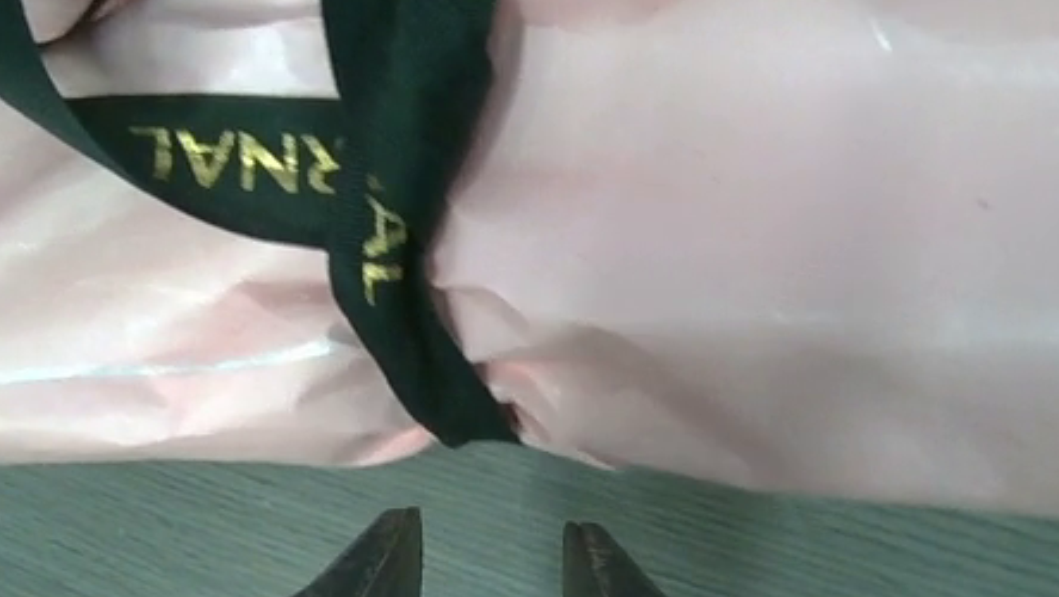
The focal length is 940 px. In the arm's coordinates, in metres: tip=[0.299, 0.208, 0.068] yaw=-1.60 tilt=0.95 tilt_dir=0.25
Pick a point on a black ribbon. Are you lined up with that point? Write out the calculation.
Black ribbon: at (349, 175)
Spot straight below the gripper: (580, 522)
Gap right in the picture ≈ -0.016 m
Gap up in the picture ≈ 0.056 m
Picture right, in the arm's axes = (cos(yaw), sin(yaw)) = (cos(-1.60), sin(-1.60)) = (-0.029, -1.000)
Picture up, in the arm's axes = (-sin(yaw), cos(yaw)) = (1.000, -0.029)
Move = gap right * picture right + gap up * picture up = -0.016 * (-0.029, -1.000) + 0.056 * (1.000, -0.029) = (0.056, 0.014) m
Target = tip + move = (0.299, 0.208) + (0.056, 0.014) = (0.355, 0.222) m
Distance to move = sqrt(0.056^2 + 0.014^2) = 0.058 m
Lined up (within 0.02 m)? 0.058 >= 0.02, so no
